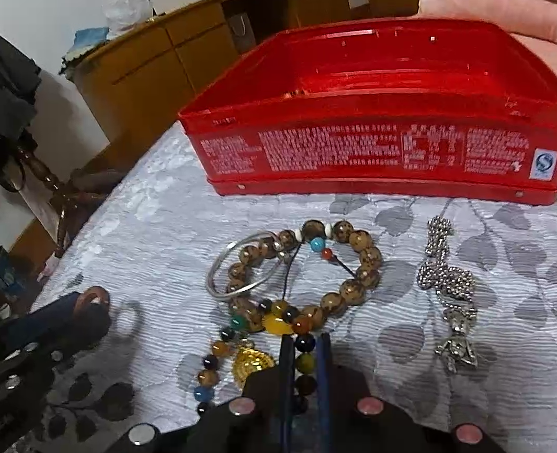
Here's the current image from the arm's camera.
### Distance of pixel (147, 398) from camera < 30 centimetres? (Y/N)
Y

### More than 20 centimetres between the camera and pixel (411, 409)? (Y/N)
N

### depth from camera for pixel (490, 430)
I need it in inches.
3.3

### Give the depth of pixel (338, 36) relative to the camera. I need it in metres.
0.315

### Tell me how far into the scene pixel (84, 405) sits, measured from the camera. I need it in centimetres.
14.1

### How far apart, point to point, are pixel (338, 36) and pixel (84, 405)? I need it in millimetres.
402

